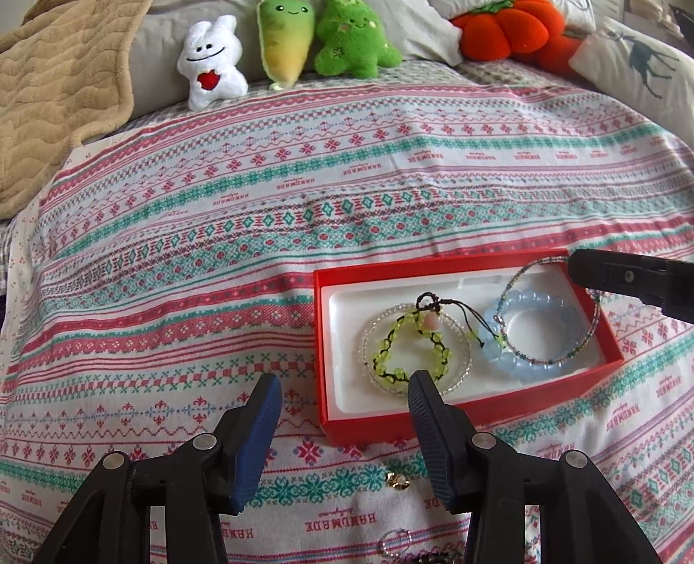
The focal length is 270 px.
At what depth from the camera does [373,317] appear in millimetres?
190

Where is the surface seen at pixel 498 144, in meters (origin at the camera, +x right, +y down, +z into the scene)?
(0.190, -0.184, 0.337)

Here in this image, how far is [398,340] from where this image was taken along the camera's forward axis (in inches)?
7.03

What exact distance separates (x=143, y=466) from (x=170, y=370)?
157mm

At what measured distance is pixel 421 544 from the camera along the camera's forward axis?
0.450ft

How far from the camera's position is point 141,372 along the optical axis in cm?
20.0

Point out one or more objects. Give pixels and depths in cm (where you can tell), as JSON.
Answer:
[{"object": "small gold earring", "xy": [397, 480], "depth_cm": 16.1}, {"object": "red jewelry box", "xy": [320, 339], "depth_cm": 16.6}, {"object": "clear ring", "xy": [395, 542]}, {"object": "thin multicoloured bead bracelet", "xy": [559, 355]}, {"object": "beige blanket", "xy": [57, 86]}, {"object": "clear bead bracelet", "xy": [463, 364]}]

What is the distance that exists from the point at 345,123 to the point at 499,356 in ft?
1.039

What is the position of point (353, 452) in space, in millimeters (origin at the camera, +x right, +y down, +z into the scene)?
(3, 99, 178)

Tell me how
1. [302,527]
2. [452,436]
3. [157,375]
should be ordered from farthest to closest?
[157,375], [302,527], [452,436]

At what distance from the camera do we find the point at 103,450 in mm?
157

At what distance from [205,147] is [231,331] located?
0.268 m

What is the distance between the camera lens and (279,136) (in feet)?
1.136

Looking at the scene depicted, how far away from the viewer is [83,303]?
252 millimetres

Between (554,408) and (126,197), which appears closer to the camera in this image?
(554,408)

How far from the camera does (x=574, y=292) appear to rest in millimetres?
179

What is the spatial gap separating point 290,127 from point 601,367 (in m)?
0.391

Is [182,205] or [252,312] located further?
[182,205]
